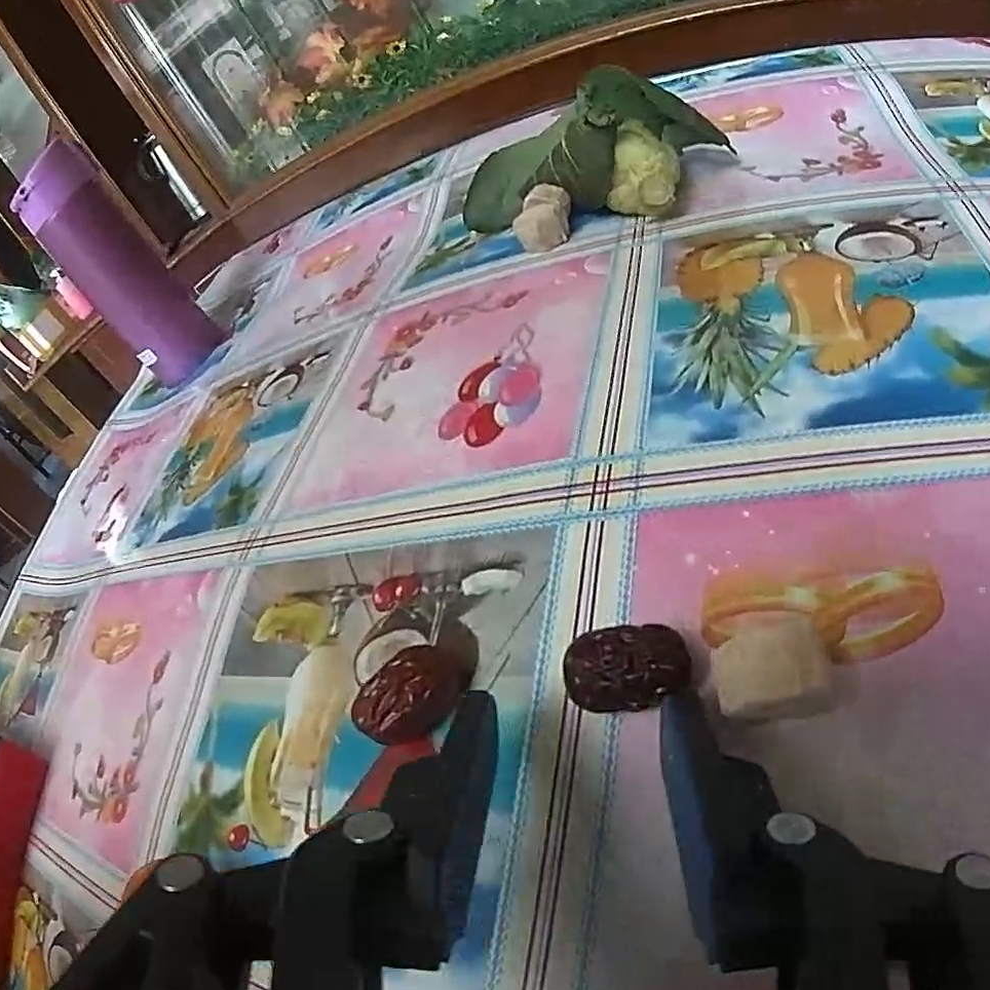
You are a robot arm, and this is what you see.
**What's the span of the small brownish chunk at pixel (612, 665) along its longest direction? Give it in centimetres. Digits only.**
2.7

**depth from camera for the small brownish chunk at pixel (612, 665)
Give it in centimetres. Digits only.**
12.8

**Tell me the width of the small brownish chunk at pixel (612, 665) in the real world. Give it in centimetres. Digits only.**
1.8

